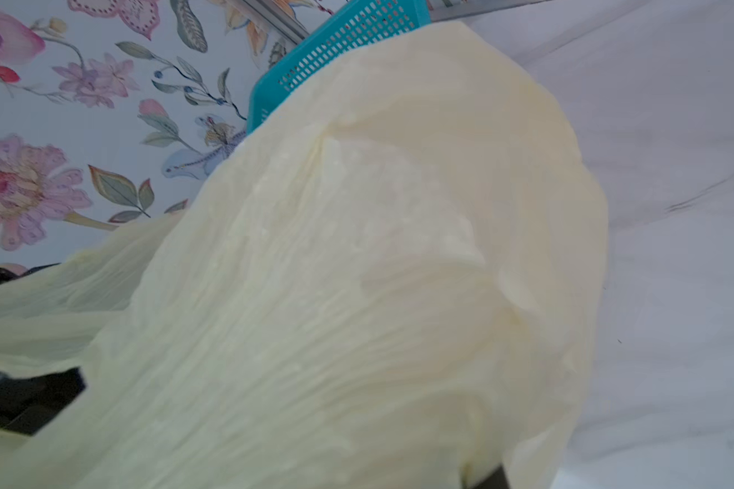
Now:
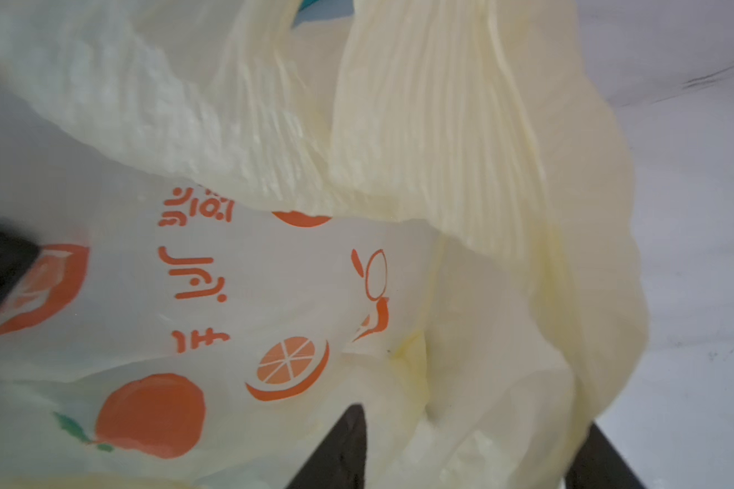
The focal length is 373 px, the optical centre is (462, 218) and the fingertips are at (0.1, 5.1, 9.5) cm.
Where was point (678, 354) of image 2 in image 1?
[702, 442]
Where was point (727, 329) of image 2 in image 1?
out of view
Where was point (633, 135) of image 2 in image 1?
[632, 249]
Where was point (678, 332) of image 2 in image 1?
[698, 421]
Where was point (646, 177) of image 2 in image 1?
[649, 282]
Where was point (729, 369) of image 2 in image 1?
out of view
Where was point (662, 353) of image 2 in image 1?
[686, 442]
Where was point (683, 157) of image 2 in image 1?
[676, 264]
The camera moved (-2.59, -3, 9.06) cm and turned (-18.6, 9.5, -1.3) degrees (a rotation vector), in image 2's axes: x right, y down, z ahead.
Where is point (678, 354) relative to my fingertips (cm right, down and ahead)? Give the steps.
Same point in image 1: (702, 442)
Lens distortion: small
Corrected for the turn = (702, 442) rotated by (18.6, -9.5, 1.3) degrees = (597, 293)
Parallax in x = 597 − 678 = -81 px
Pixels from centre = 597 − 462 = 135 px
Depth = (focal length × move right − pixels from centre × move ahead) ÷ parallax = (373 × (-2.59) − 135 × 9.06) ÷ (-81) = (-966.07 − 1223.1) ÷ (-81) = -2189.17 ÷ (-81) = 27.0 cm
Right of the camera ≈ 15.7 cm
Down from the camera ≈ 9.2 cm
Offset = (right, down, depth) − fingertips = (15.7, 9.2, 27.0) − (0.1, 5.1, 9.5) = (15.6, 4.1, 17.5) cm
If I closed now, would that point be between the fingertips? no
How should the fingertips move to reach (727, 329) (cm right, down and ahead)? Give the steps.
Same point in image 1: out of view, so can't triangulate
Depth ≈ 26.4 cm
Right of the camera ≈ 18.8 cm
Down from the camera ≈ 7.4 cm
Offset = (right, down, depth) − fingertips = (18.8, 7.4, 26.4) − (0.1, 5.1, 9.5) = (18.7, 2.3, 16.9) cm
If I closed now, would that point be between the fingertips? no
